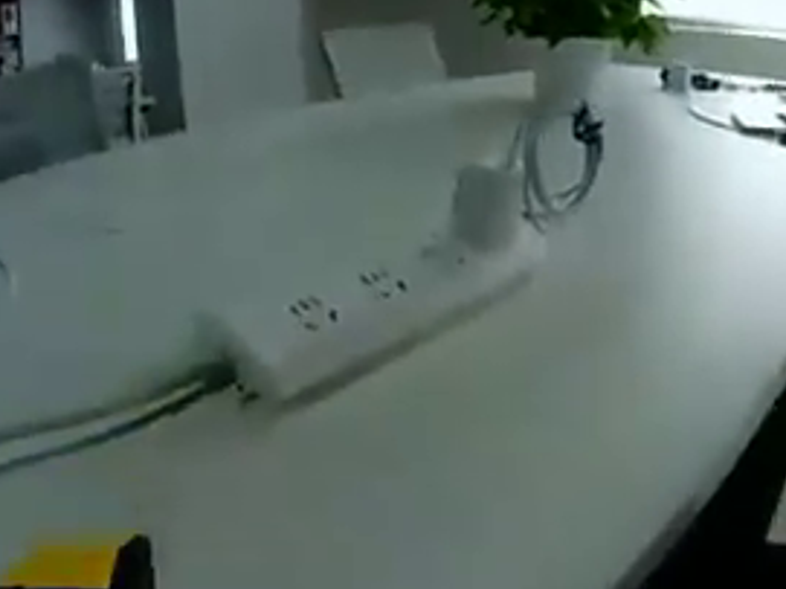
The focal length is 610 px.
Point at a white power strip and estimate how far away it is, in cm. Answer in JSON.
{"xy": [323, 335], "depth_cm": 29.2}
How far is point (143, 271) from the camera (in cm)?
42.7
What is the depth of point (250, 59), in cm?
287.1
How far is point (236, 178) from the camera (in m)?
0.68
